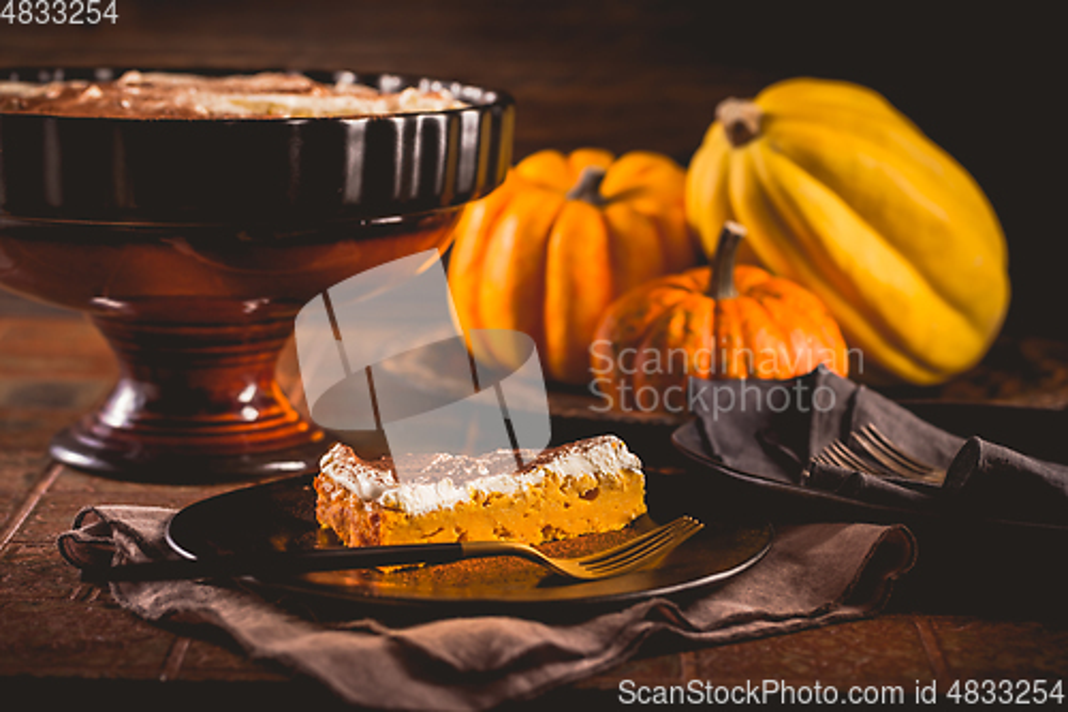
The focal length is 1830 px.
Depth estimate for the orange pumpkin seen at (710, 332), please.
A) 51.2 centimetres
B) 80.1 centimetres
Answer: B
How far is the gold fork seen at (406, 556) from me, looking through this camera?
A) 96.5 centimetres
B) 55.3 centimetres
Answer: B
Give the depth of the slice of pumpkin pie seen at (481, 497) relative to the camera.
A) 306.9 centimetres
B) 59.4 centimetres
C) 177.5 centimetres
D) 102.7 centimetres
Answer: B
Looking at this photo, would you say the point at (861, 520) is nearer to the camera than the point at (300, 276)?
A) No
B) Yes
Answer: B
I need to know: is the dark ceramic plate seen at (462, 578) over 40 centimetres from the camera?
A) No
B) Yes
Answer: B
